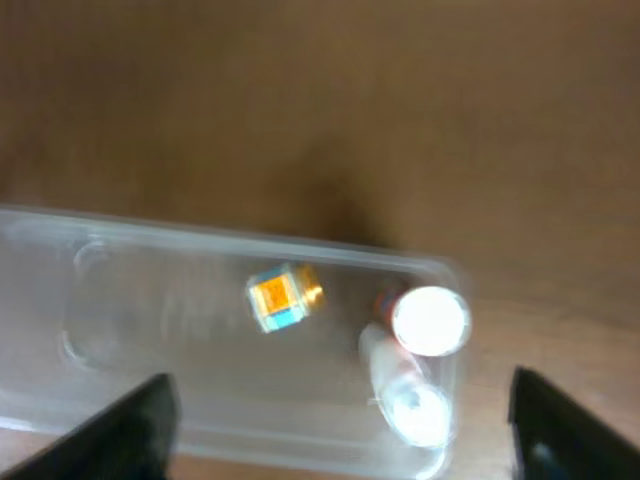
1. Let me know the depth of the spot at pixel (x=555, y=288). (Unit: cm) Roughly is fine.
36
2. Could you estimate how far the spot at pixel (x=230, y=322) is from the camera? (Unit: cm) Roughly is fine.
36
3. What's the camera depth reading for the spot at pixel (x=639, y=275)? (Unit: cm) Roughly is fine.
35
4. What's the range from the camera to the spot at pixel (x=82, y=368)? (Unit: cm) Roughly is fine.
37
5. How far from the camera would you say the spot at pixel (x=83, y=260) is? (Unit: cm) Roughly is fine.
37
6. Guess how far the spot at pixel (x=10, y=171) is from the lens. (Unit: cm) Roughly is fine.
38
